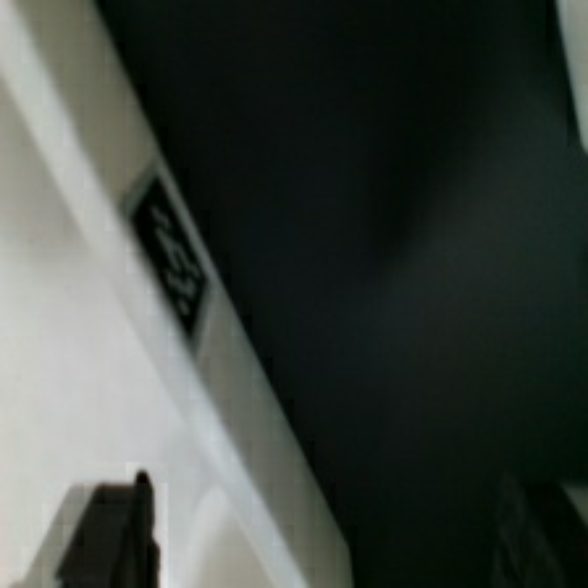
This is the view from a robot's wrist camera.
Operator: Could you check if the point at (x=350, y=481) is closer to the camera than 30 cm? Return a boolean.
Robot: true
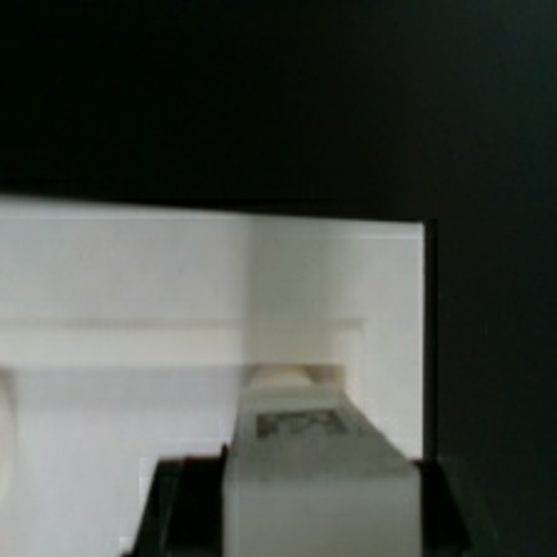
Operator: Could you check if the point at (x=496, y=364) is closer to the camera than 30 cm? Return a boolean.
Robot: true
